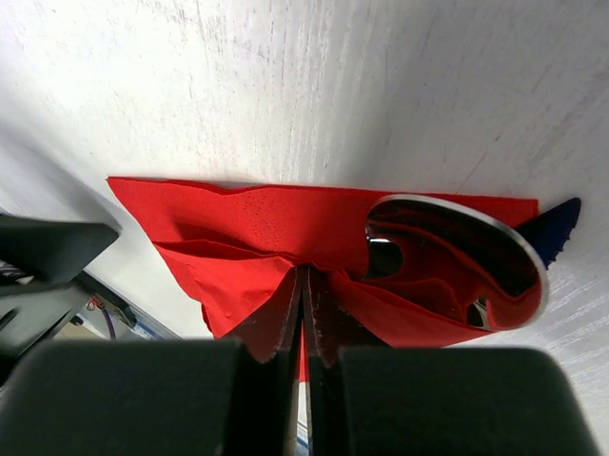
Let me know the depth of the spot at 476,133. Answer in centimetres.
7.9
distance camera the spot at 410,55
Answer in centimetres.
7.6
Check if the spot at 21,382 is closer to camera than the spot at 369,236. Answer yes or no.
yes
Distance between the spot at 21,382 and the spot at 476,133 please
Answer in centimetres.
8.5
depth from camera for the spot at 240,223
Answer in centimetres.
15.5
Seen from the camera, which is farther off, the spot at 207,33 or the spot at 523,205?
spot at 207,33
